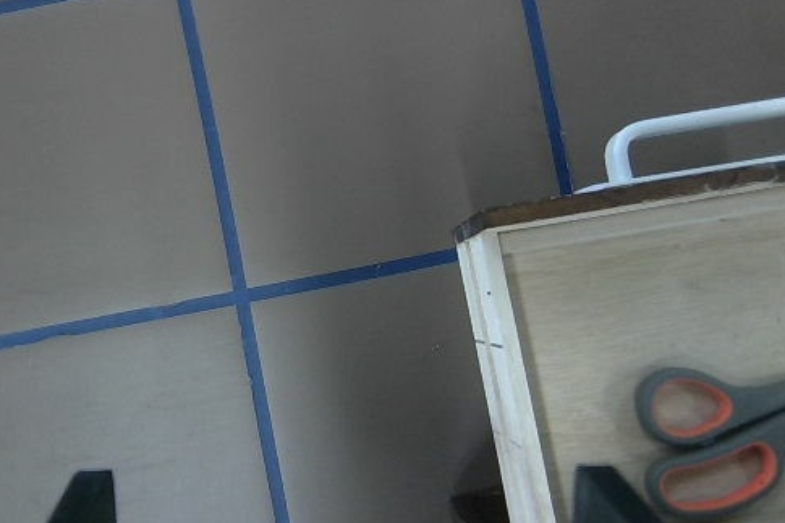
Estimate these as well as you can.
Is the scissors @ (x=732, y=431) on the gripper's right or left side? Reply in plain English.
Compared with the jaws, the scissors @ (x=732, y=431) is off to the right.
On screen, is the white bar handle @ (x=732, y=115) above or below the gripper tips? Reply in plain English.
In the image, the white bar handle @ (x=732, y=115) is above the gripper tips.
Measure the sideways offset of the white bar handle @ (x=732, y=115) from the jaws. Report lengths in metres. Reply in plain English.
Measured sideways from the fingers, the position of the white bar handle @ (x=732, y=115) is 0.223 metres right.
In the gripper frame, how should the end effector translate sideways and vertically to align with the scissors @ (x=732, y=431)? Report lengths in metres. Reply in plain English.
In gripper coordinates, pointing the fingers straight at the scissors @ (x=732, y=431) calls for a shift of 0.228 metres right and 0.082 metres down.
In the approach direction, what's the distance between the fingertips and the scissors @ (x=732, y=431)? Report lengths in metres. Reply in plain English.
In the gripper's forward direction, the gap from the tips to the scissors @ (x=732, y=431) measures 0.229 metres.
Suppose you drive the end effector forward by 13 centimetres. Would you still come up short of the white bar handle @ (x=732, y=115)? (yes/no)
Yes
